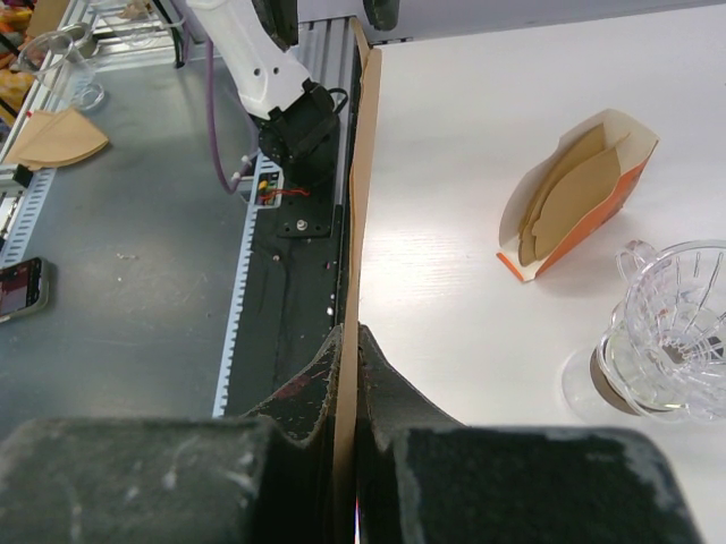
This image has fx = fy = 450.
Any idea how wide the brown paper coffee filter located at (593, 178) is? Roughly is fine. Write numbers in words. Four centimetres
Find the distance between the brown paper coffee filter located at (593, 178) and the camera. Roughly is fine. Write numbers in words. Forty-four centimetres
